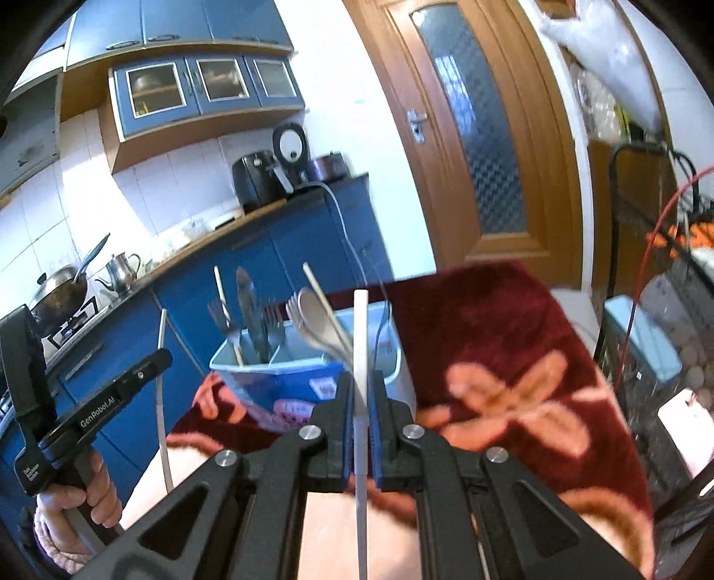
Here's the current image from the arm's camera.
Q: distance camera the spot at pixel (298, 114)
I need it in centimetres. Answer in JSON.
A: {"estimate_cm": 134.6}
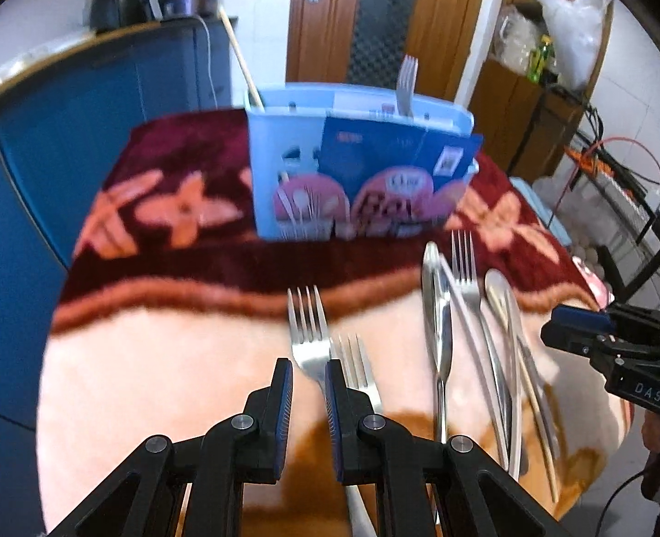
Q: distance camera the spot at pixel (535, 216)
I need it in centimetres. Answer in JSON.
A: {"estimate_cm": 34.8}
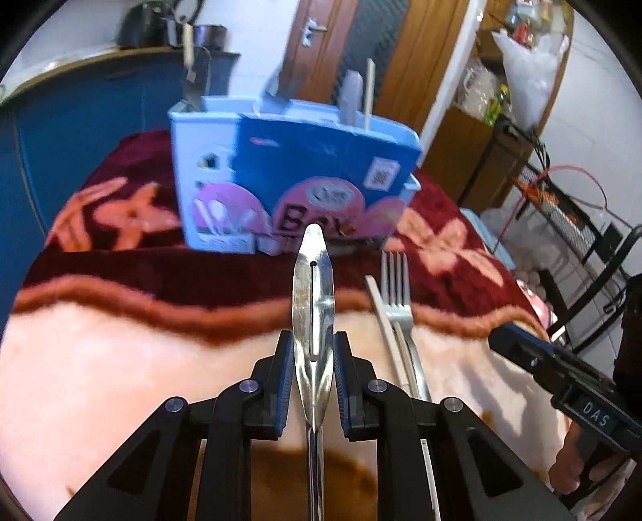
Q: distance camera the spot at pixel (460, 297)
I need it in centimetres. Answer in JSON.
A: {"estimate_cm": 21.1}
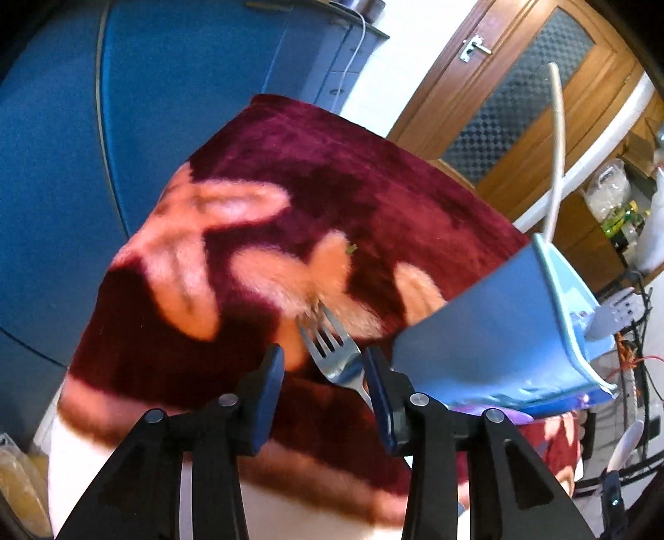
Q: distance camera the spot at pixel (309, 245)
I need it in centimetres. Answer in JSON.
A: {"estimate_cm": 16.6}
